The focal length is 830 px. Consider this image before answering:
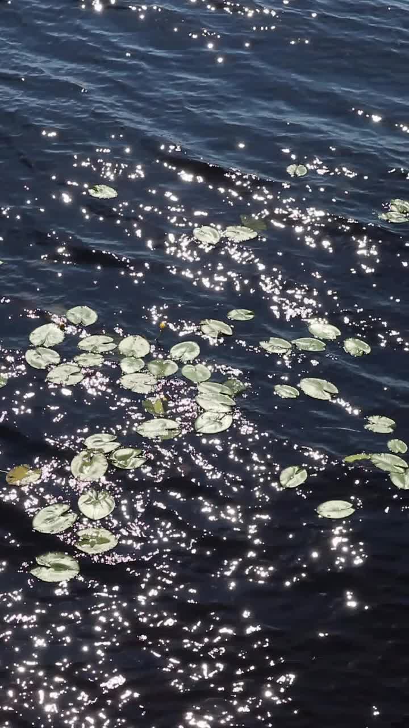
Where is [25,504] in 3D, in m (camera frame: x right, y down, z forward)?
(-2.71, 2.13, 12.51)

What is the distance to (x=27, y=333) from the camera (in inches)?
610

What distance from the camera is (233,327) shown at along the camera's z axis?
15836mm

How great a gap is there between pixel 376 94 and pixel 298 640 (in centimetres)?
1667

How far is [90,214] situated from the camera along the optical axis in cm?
1853

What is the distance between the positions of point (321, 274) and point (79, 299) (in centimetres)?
499

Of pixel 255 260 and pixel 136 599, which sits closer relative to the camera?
pixel 136 599

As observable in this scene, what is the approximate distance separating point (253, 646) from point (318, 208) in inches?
432

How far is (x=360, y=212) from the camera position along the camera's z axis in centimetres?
1883

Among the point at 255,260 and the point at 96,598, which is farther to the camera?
the point at 255,260

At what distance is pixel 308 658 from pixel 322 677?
303 mm

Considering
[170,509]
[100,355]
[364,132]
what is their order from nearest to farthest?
[170,509]
[100,355]
[364,132]

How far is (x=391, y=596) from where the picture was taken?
11.7 metres

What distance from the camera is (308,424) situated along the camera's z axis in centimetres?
1403

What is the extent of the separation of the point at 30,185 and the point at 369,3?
48.4 feet

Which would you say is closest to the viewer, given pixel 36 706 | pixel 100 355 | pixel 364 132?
pixel 36 706

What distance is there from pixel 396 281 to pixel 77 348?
6.74 metres

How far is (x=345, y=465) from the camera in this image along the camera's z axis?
13.4m

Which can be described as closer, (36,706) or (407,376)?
(36,706)

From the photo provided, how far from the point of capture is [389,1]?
2761cm

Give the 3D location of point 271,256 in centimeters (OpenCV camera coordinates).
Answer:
(143, -227, 1752)

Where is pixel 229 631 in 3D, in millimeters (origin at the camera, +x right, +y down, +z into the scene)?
(340, 3587, 11102)

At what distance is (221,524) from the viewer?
1241 centimetres
